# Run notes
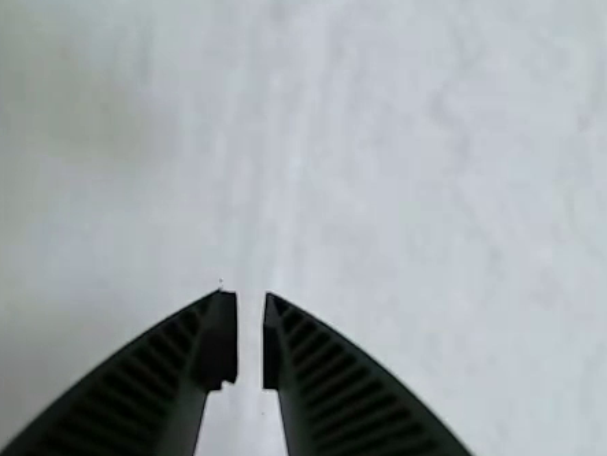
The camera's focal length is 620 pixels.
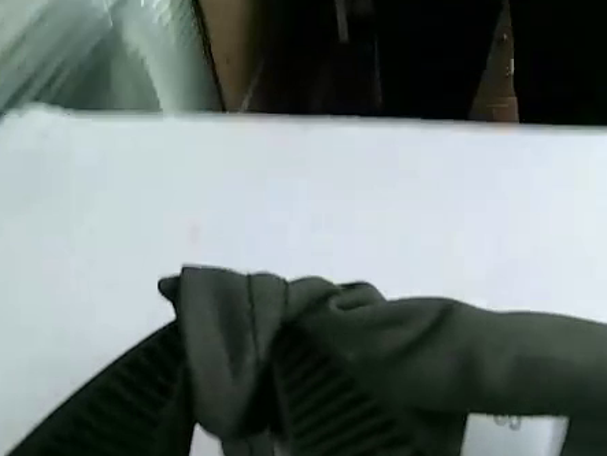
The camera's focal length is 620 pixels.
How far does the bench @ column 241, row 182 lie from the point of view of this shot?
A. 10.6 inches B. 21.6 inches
B
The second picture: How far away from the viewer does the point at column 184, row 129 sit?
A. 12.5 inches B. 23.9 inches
B
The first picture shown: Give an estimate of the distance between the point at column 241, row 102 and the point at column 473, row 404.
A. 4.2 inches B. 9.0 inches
A
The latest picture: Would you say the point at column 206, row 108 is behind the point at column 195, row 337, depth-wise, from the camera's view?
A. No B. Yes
B
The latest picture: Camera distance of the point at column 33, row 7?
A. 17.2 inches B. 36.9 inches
B
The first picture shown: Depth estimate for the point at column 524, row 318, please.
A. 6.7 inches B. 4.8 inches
A
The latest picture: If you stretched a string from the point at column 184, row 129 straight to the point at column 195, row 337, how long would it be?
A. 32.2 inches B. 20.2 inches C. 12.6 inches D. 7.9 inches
B
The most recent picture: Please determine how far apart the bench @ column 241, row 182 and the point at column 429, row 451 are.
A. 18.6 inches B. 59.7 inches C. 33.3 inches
A
